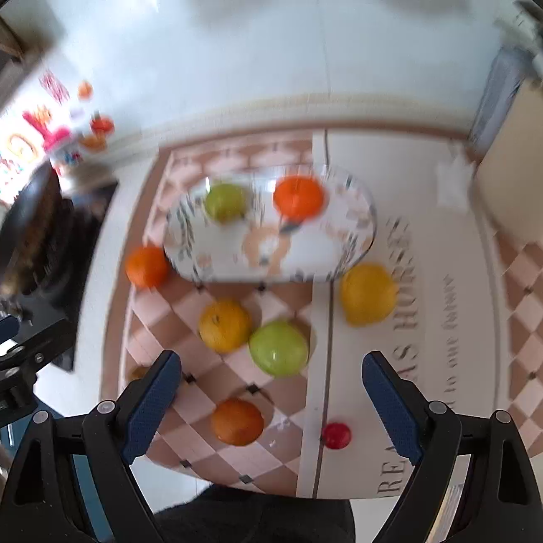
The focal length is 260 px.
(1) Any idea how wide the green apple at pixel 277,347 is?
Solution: About 6.0 cm across.
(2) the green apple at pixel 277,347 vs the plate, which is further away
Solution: The farther one is the plate.
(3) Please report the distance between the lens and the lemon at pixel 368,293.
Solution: It's about 22.8 cm away.
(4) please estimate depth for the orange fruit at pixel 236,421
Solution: It's about 22.5 cm away.
